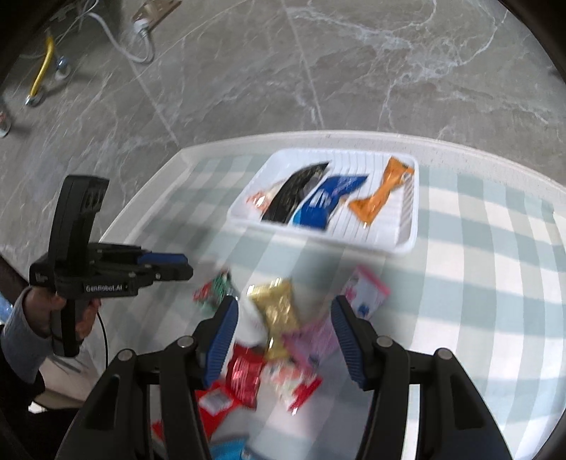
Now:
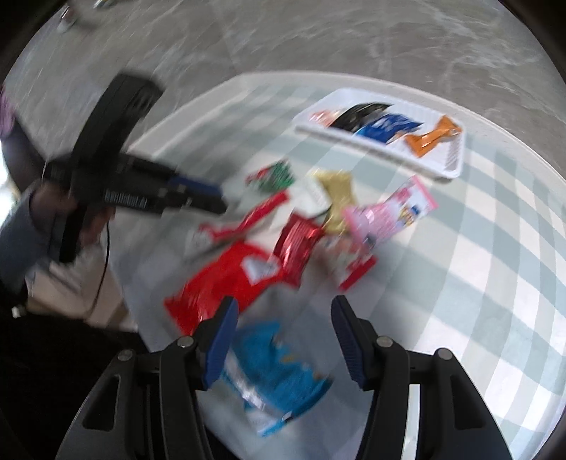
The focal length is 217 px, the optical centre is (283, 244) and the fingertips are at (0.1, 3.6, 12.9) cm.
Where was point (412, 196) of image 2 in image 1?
[357, 296]
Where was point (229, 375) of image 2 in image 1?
out of view
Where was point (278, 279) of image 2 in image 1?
[235, 406]
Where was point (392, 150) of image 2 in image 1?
[334, 233]
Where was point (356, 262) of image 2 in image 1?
[301, 385]
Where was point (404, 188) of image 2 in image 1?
[348, 289]
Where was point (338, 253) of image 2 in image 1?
[283, 380]
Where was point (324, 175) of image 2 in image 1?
[260, 295]
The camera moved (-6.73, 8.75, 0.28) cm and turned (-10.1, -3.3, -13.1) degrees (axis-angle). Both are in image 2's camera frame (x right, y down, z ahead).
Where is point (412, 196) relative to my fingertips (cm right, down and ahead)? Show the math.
Same point in image 1: (357, 296)
Lens distortion: too large to triangulate
Estimated depth ≈ 21.2 cm
Right of the camera ≈ 14.7 cm
Down from the camera ≈ -5.4 cm
Offset = (right, down, depth) - fingertips = (14.7, -5.4, 21.2) - (0.1, 3.6, 12.9) = (14.6, -9.0, 8.3) cm
Would the fingertips close on that exact spot? no
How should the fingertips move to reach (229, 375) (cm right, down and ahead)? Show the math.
Same point in image 1: out of view, so can't triangulate
Estimated depth ≈ 13.7 cm
Right of the camera ≈ -4.1 cm
Down from the camera ≈ 9.8 cm
Offset = (right, down, depth) - fingertips = (-4.1, 9.8, 13.7) - (0.1, 3.6, 12.9) = (-4.2, 6.2, 0.8) cm
Would the fingertips close on that exact spot? no
